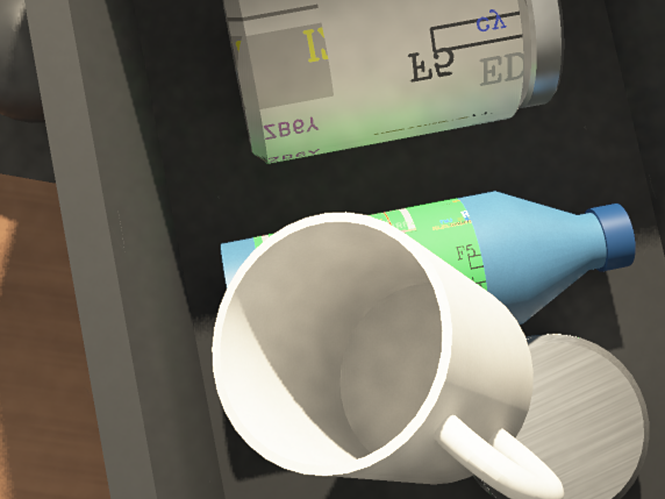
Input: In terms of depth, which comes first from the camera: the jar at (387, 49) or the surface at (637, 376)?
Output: the jar at (387, 49)
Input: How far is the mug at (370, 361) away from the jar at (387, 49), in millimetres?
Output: 130 millimetres
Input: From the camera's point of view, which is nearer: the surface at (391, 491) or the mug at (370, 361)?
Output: the mug at (370, 361)
